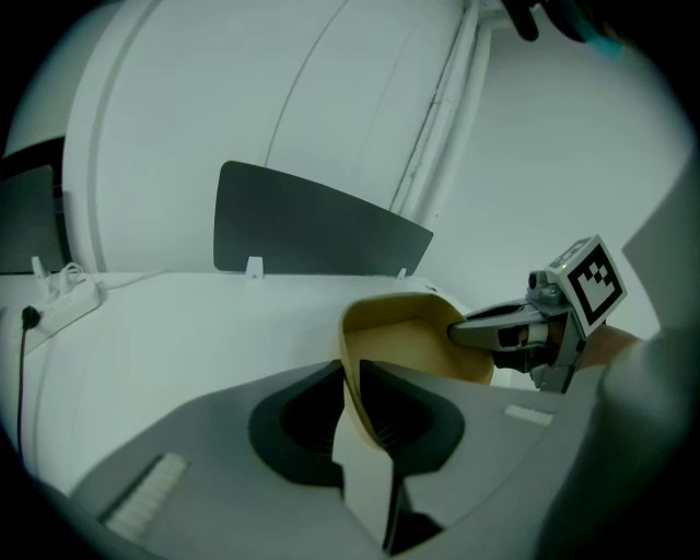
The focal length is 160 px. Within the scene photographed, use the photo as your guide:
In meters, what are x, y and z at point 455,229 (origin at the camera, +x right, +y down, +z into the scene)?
(0.560, -0.268, 0.768)

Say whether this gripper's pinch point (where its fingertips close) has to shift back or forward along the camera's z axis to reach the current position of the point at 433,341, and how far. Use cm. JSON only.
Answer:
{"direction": "forward", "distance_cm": 6.5}

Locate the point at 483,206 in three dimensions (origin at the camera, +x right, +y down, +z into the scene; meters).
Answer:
(0.671, -0.368, 0.652)

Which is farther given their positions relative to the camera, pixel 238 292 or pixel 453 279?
pixel 453 279

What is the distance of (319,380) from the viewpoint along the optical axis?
0.075m

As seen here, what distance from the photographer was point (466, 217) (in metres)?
0.719

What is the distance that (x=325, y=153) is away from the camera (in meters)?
0.413

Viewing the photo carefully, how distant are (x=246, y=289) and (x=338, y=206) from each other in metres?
0.296

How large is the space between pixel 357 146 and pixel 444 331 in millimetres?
570

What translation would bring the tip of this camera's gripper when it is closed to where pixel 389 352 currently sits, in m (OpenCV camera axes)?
(0.032, 0.019, 0.043)

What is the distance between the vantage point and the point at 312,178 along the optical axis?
0.436 m

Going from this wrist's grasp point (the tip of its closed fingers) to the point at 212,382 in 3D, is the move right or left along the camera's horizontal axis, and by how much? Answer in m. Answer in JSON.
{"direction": "left", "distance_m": 0.186}

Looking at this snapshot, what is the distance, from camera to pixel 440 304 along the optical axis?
0.179m

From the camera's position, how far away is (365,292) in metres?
0.517

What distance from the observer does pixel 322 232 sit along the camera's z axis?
41.7 centimetres

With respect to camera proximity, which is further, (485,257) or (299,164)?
(485,257)

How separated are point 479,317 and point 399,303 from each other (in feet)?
0.355

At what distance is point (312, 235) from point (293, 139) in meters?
0.272

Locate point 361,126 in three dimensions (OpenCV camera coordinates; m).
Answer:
(0.037, -0.489, 0.412)

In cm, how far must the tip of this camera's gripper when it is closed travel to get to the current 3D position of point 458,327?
12.6

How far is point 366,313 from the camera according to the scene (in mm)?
153

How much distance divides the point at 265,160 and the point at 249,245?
0.750 ft

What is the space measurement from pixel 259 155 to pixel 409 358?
1.687ft

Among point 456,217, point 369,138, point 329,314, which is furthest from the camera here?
point 456,217

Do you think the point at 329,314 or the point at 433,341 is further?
the point at 329,314

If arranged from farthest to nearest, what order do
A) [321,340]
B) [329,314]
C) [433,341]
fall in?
[329,314] → [321,340] → [433,341]

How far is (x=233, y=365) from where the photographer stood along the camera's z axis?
0.621 ft
